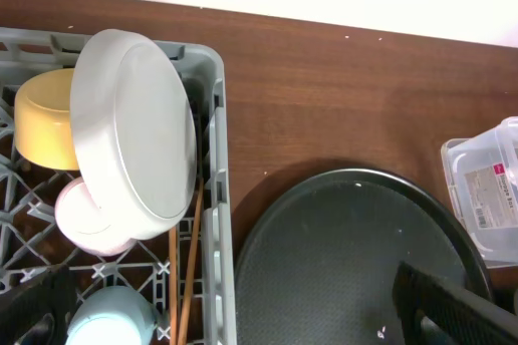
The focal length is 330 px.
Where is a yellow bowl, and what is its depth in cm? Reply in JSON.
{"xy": [43, 119], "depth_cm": 27.2}
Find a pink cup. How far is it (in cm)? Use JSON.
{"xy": [87, 225], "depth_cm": 26.0}
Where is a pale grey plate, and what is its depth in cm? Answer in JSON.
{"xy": [137, 149], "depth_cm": 23.9}
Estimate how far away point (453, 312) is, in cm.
7.1
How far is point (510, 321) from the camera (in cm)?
6.1
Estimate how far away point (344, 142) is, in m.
0.470
